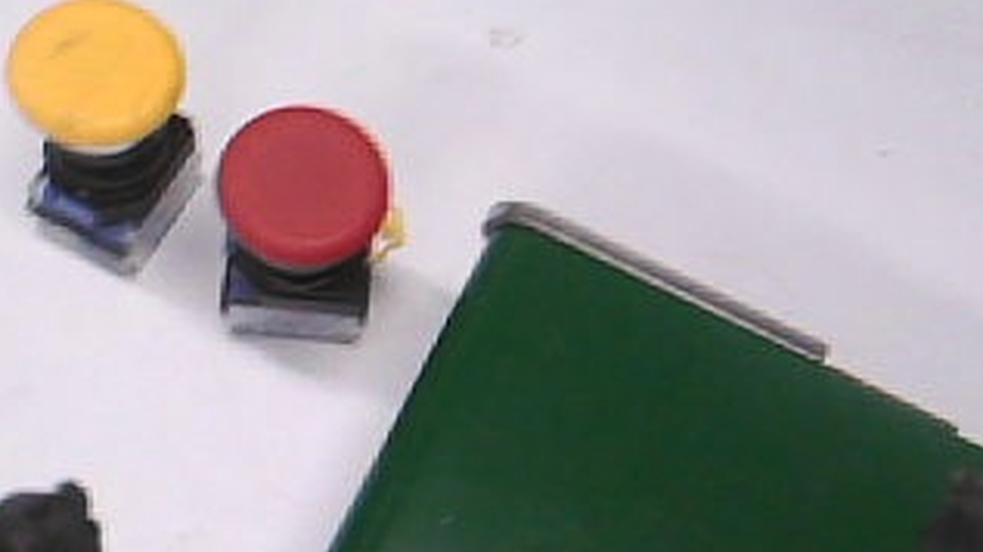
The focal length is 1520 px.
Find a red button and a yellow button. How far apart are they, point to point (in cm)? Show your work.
Red button: at (305, 181), depth ≈ 33.0 cm
Yellow button: at (91, 72), depth ≈ 33.5 cm
Gap across the image ≈ 5.3 cm
Depth gap = 33.5 - 33.0 = 0.5 cm
Straight-line distance = sqrt(gap across the image^2 + depth gap^2) = sqrt(5.3^2 + 0.5^2) = 5.3 cm
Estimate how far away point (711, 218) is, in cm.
42.5
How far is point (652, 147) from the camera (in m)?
0.431
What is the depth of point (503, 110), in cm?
43.0
